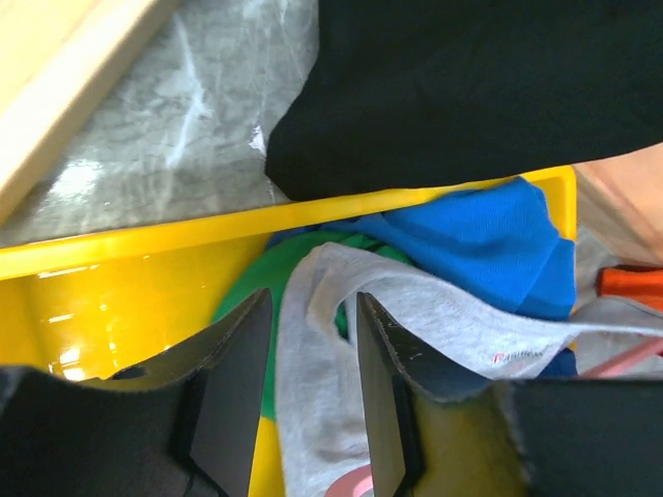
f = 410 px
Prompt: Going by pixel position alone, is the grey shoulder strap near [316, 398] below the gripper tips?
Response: yes

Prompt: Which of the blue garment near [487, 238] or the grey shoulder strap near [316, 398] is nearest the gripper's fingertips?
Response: the grey shoulder strap

